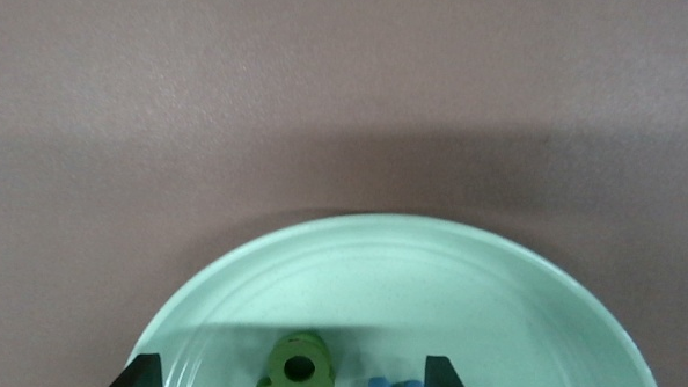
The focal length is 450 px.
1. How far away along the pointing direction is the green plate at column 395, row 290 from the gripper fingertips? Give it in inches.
0.3 inches.
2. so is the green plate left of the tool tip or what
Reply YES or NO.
NO.
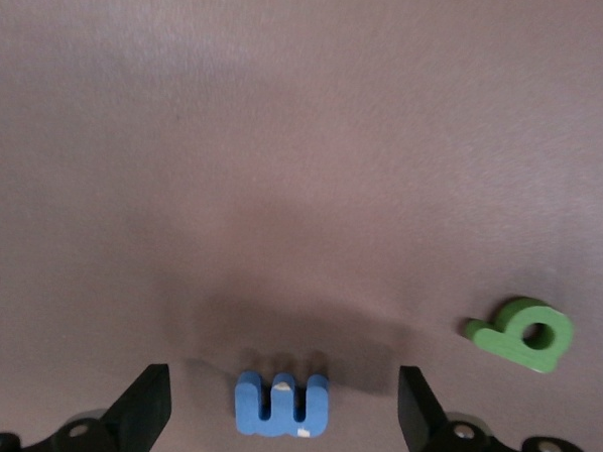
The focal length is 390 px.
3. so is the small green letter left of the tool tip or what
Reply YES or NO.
NO.
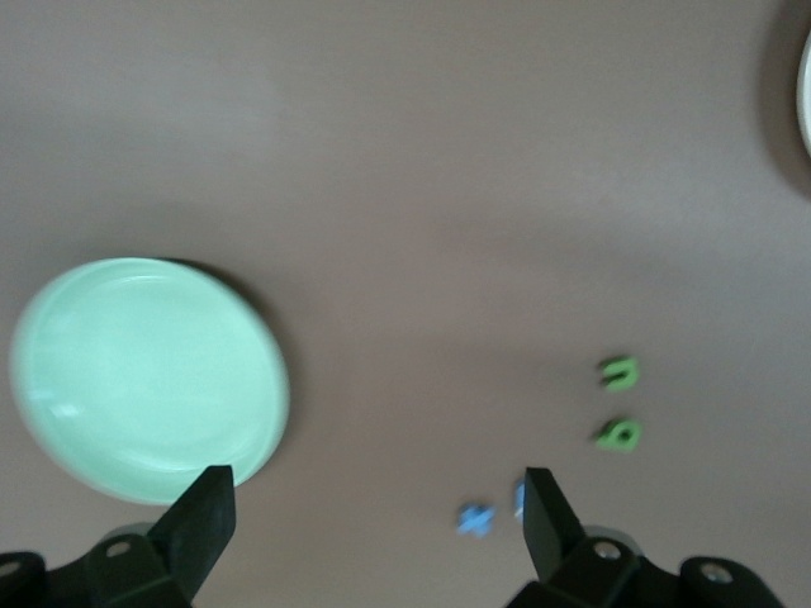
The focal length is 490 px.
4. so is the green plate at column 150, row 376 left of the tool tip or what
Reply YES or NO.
YES.
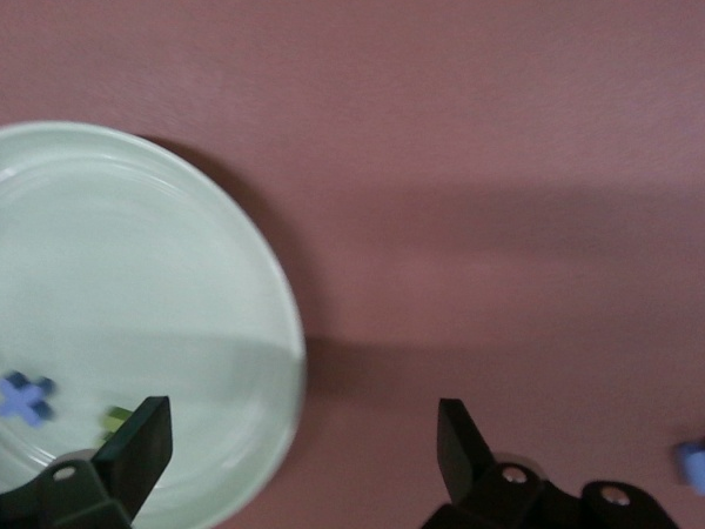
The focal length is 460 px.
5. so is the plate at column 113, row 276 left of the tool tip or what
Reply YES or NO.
YES.
